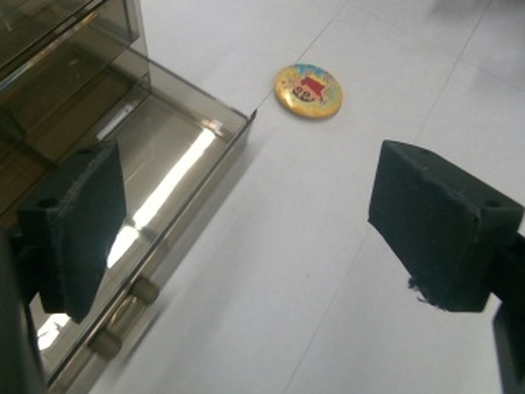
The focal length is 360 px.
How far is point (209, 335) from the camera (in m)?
0.16
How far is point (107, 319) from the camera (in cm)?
14.1
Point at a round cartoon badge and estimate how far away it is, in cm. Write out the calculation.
Position in the image: (307, 87)
Endpoints: (276, 91), (342, 91)
Size in the image = 342 − 276 = 66 px
Physical size ≈ 4.3 cm
Depth = focal length × physical size / size in the image = 360 × 4.3 / 66 = 23.5 cm
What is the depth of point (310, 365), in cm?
15.8
